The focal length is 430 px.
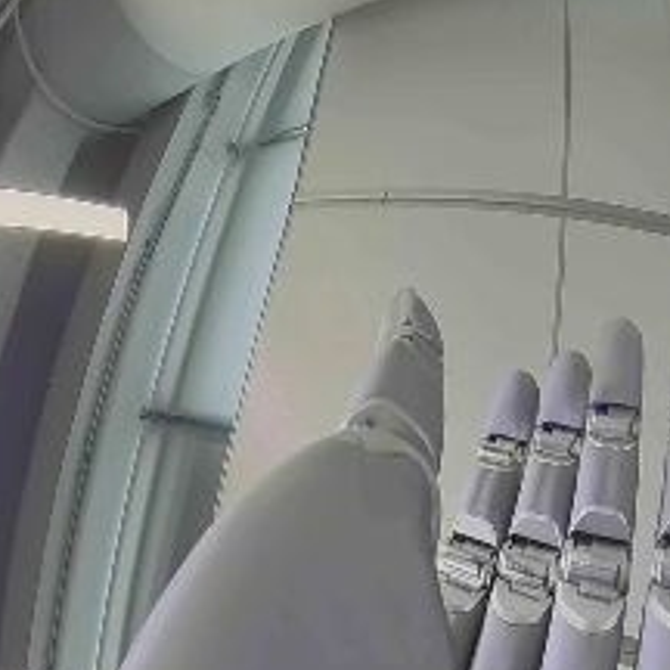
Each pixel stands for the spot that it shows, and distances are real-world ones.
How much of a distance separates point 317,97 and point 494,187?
2.419ft

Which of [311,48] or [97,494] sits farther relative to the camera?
[311,48]

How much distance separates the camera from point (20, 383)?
65.35 inches

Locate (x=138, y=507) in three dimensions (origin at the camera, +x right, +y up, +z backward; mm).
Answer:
(-967, -616, -1834)

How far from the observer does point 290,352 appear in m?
1.226

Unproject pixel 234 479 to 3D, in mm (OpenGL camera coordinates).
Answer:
(-298, -325, -1170)

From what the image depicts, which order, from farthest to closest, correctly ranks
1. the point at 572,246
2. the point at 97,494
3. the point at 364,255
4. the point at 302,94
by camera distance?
1. the point at 302,94
2. the point at 97,494
3. the point at 364,255
4. the point at 572,246

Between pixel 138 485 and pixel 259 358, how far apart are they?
107.5cm

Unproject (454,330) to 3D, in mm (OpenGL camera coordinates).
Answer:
(292, 15, -1016)

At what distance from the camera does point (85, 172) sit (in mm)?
1984

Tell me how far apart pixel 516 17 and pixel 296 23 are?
77.9 cm

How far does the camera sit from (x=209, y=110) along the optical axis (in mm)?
2160

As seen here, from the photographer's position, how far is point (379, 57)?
1.446m

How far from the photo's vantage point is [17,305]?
169.8cm

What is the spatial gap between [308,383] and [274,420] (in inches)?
5.21

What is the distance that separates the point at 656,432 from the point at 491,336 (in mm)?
417

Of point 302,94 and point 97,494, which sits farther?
point 302,94

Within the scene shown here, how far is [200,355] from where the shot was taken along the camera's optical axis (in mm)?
1948

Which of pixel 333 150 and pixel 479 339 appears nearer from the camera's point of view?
pixel 479 339

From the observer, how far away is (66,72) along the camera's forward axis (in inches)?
66.21

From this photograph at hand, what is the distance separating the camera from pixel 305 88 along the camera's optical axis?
221.0 cm

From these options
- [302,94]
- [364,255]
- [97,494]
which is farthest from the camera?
[302,94]

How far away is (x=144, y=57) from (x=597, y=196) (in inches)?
69.02
